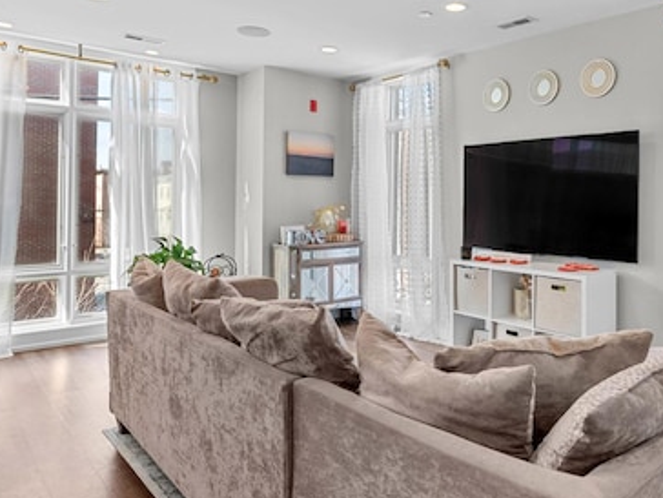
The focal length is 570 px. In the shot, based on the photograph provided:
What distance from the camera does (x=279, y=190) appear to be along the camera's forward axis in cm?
564

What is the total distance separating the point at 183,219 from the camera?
5570mm

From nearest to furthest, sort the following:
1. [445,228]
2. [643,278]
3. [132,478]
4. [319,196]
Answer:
[132,478], [643,278], [445,228], [319,196]

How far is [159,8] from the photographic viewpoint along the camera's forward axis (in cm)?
387

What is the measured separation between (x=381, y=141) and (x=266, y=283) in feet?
6.78

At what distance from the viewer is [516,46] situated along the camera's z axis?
4.16m

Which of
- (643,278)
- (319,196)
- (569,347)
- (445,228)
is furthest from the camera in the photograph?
(319,196)

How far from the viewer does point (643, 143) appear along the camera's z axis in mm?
3350

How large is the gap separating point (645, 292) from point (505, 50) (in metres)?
2.13

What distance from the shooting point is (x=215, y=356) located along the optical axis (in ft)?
6.83

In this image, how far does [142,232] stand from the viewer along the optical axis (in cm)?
534

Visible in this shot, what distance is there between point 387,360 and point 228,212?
4591 millimetres

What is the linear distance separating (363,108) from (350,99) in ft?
1.23

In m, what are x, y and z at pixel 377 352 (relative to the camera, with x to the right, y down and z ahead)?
(0.13, 0.28, 1.60)

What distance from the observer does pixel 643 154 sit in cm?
335

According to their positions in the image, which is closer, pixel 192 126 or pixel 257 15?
pixel 257 15

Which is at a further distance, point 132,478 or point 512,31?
point 512,31

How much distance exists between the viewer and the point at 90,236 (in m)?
5.35

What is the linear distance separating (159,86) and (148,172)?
0.80 m

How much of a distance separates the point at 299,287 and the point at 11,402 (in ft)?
7.40

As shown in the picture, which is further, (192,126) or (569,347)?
(192,126)

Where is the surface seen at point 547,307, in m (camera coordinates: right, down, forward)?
(1.42, 0.38, 3.63)

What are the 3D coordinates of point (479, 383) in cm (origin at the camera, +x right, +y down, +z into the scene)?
(34, 31, 130)
